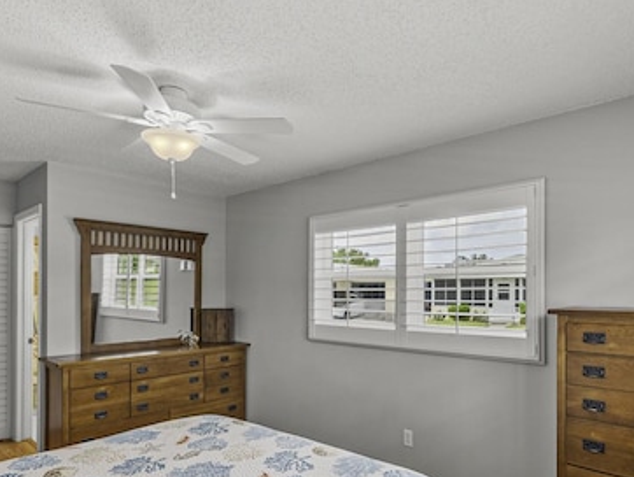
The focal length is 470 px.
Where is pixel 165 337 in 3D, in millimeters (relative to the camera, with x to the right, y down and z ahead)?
(-1462, 1006, 4650)

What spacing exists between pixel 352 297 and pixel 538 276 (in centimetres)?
154

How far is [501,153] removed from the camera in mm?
3009

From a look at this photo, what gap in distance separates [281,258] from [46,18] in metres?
2.83

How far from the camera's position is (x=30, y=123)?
3.22 m

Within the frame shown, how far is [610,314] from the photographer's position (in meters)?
1.99

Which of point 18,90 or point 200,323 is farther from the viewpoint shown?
point 200,323

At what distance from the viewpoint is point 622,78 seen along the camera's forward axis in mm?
2291

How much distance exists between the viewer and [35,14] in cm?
198

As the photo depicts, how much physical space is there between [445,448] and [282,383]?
5.85 feet

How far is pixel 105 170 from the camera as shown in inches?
170

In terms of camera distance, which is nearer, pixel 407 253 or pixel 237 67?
pixel 237 67

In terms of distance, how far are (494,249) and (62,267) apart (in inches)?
134

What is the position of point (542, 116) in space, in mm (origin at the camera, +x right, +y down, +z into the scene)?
(1358, -707, 2811)

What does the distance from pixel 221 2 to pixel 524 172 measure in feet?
6.47

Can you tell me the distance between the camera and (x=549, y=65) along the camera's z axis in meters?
2.21

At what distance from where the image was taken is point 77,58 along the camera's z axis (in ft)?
7.53

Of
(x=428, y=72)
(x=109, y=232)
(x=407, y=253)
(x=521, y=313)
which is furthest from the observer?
(x=109, y=232)

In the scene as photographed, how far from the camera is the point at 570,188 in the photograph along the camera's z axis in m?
2.66

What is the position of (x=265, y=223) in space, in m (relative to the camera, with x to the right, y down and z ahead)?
(-0.48, -0.11, 4.75)

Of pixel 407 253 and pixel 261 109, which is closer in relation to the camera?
pixel 261 109

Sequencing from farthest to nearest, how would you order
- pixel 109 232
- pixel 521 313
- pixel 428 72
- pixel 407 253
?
pixel 109 232 > pixel 407 253 > pixel 521 313 > pixel 428 72

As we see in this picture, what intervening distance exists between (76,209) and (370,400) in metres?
2.90
